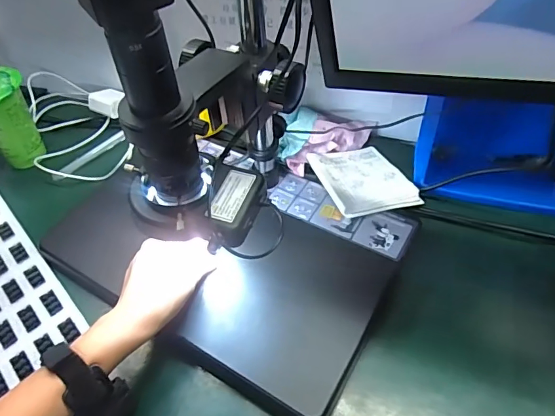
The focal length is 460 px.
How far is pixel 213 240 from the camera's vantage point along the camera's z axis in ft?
1.21

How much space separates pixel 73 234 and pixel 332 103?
14.70 inches

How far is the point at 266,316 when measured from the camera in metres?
0.46

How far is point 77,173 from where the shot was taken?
0.63 meters

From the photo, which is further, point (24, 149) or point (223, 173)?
point (24, 149)

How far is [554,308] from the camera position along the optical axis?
47.1 cm

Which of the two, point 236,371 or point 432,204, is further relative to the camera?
point 432,204

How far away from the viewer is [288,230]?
516 mm

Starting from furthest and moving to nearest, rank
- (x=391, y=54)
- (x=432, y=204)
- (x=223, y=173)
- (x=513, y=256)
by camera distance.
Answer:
(x=432, y=204) → (x=513, y=256) → (x=223, y=173) → (x=391, y=54)

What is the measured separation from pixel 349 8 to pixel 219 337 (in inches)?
12.28

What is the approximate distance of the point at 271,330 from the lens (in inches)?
17.62

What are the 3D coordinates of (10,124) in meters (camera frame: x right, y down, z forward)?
(-0.354, -0.111, 0.577)

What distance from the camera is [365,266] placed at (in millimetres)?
484

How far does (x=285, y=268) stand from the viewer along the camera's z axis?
1.602ft

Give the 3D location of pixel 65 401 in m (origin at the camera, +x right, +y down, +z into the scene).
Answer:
(-0.162, 0.147, 0.344)

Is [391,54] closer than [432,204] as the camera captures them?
Yes

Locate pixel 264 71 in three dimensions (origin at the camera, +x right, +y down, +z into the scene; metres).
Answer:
(-0.012, -0.126, 0.417)

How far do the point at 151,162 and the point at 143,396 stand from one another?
222 millimetres

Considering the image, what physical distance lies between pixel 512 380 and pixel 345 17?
13.92 inches

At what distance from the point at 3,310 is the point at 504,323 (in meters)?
0.52

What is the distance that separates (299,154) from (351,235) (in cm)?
12.9

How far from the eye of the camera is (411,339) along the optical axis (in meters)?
0.46

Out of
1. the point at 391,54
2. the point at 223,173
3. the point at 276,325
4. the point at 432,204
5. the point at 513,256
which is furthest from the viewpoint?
the point at 432,204
